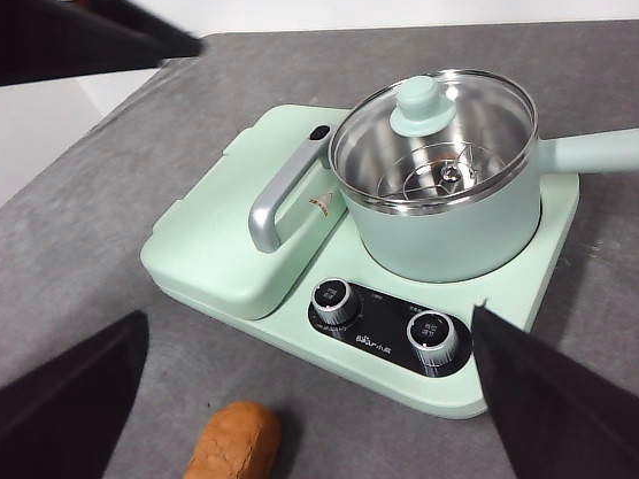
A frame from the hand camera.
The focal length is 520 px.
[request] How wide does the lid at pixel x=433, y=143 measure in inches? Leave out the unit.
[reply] 3.8
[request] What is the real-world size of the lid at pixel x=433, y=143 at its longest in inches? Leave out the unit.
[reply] 5.9
